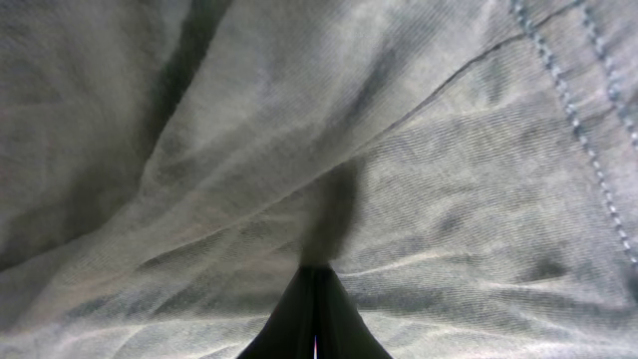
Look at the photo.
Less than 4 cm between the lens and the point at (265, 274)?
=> No
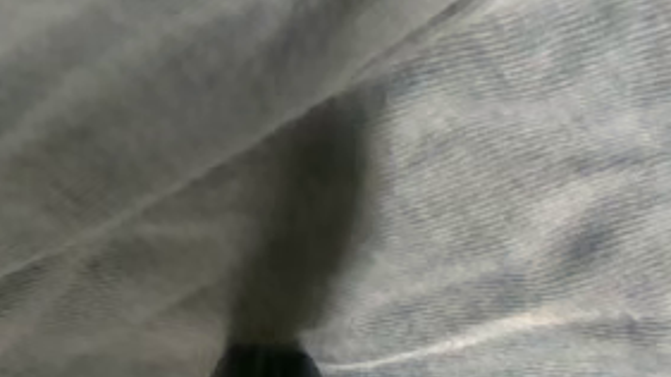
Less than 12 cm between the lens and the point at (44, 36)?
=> Yes
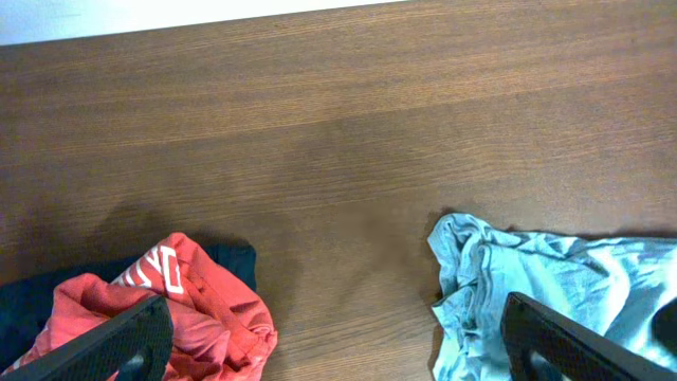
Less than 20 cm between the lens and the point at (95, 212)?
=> No
